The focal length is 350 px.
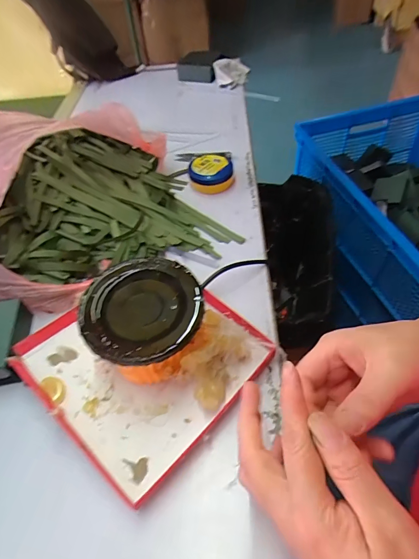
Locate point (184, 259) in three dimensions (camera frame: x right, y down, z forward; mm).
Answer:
(-34, -27, 470)

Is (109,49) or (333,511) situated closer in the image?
(333,511)

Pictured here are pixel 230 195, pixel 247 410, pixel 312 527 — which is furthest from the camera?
pixel 230 195

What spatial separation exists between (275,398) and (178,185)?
1.245ft

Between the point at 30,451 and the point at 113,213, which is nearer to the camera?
the point at 30,451

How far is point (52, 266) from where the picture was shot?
1.406 ft

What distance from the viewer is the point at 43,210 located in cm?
49.7

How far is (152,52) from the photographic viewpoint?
7.846ft

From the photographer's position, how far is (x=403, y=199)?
41.61 inches

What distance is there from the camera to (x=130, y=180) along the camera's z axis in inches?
21.36

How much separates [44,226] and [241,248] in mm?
282

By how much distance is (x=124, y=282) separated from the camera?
1.135ft

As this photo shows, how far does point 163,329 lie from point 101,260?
0.20m

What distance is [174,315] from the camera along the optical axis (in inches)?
12.51

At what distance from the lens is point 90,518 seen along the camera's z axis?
0.30m

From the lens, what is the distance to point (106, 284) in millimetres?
344

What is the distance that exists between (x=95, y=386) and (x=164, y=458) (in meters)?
0.10

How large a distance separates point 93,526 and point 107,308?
0.613ft

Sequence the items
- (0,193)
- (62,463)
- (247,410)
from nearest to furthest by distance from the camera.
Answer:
(247,410) < (62,463) < (0,193)

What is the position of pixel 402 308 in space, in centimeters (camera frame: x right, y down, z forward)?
(48.0, 7.3, 85.8)

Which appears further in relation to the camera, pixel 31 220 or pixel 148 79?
pixel 148 79

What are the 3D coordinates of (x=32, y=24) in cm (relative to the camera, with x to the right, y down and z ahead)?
(-38.8, -55.9, 75.6)

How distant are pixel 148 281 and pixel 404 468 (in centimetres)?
35.0
